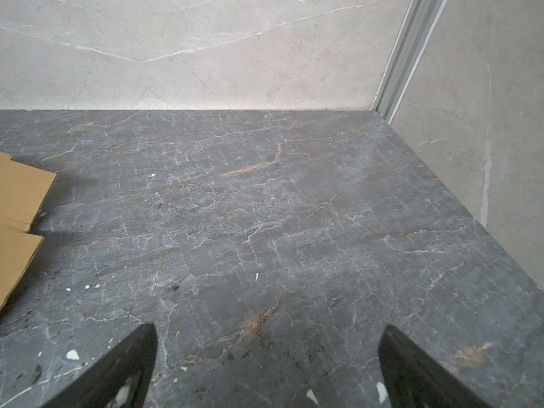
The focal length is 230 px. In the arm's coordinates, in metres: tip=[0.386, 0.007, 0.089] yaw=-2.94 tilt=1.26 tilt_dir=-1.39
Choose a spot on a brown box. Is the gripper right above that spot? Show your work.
Brown box: pixel (2, 189)
Where the gripper would land: (257, 378)
Gap right in the image ≈ -0.248 m
Gap up in the image ≈ 0.134 m
Image right, in the arm's axes = (cos(yaw), sin(yaw)) = (cos(-2.94), sin(-2.94)) = (-0.980, -0.200)
Image up, in the arm's axes = (-sin(yaw), cos(yaw)) = (0.200, -0.980)
Move = gap right × image right + gap up × image up = -0.248 × (-0.980, -0.200) + 0.134 × (0.200, -0.980) = (0.270, -0.082) m
Target = tip + move = (0.386, 0.007) + (0.270, -0.082) = (0.656, -0.075) m
Distance to move = √(0.270² + (-0.082)²) = 0.282 m
Lined up (within 0.02 m)? 0.282 ≥ 0.02, so no
